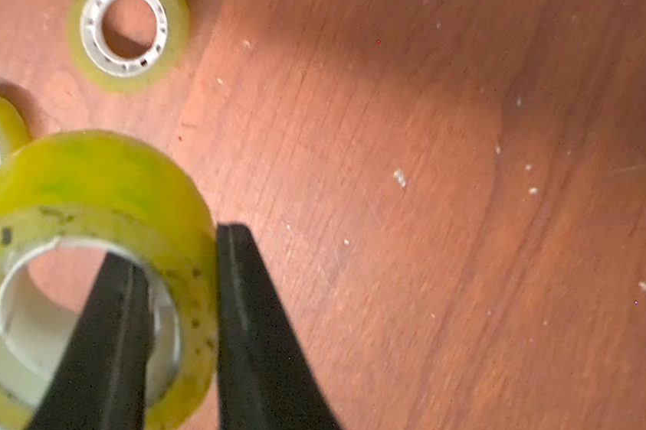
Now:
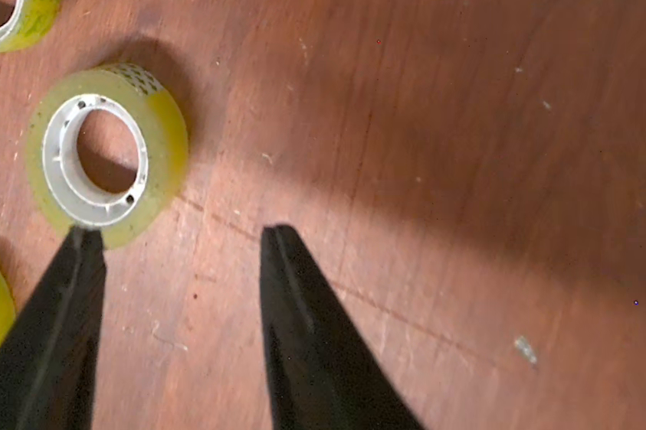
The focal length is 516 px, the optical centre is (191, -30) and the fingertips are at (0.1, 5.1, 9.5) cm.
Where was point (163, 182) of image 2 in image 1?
[176, 48]
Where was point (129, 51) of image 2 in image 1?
out of view
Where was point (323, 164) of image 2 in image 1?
[287, 52]
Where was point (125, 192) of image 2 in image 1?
[139, 57]
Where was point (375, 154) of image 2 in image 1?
[324, 47]
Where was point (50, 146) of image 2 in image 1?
[86, 16]
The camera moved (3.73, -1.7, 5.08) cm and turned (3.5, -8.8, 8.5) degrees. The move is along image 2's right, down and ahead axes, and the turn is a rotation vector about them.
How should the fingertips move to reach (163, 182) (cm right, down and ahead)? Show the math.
In image 1: (176, 48)
Lens distortion: small
Corrected for the turn = (176, 48) rotated by (-3.5, 8.8, -8.5) degrees = (270, 77)
Disparity in x = 270 - 163 = 107 px
Pixels from centre = 270 - 191 = 79 px
Depth = (focal length * move right - pixels from centre * move ahead) / disparity = (516 * 3.73 - 79 * 5.08) / 107 = (1924.68 - 401.32) / 107 = 1523.36 / 107 = 14.2 cm
Right of the camera: about -0.8 cm
Down from the camera: about 5.5 cm
From the fingertips = (right, down, depth) - fingertips = (-0.8, 5.5, 14.2) - (0.1, 5.1, 9.5) = (-0.9, 0.4, 4.7) cm
Between the fingers? no
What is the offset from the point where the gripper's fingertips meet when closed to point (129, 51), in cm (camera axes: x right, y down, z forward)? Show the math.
In image 1: out of view, so can't triangulate
Depth: about 16.8 cm
Right of the camera = (x - centre x) * depth / focal length = (129 - 191) * 16.8 / 516 = -2.0 cm
Down from the camera = (y - centre y) * depth / focal length = (51 - (-30)) * 16.8 / 516 = 2.6 cm
From the fingertips = (right, down, depth) - fingertips = (-2.0, 2.6, 16.8) - (0.1, 5.1, 9.5) = (-2.1, -2.5, 7.3) cm
Between the fingers? no
